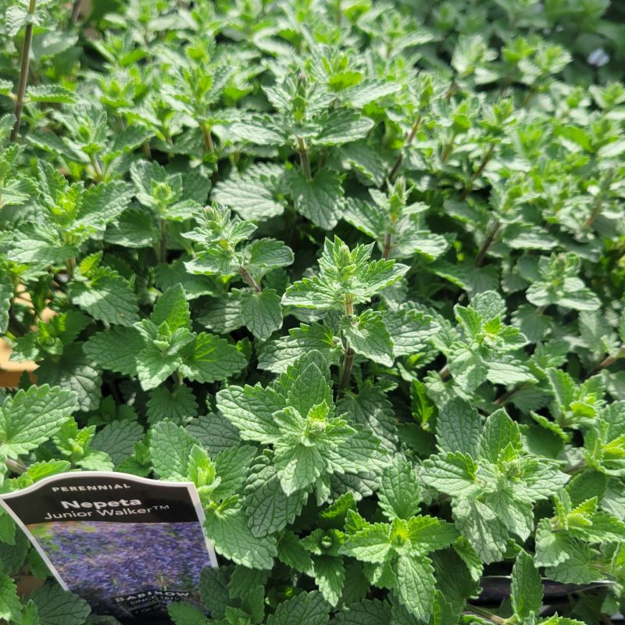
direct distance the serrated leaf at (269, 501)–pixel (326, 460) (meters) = 0.03
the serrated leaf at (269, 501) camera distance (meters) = 0.32
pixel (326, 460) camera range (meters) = 0.31
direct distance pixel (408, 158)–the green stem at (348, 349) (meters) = 0.12
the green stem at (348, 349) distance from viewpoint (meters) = 0.34
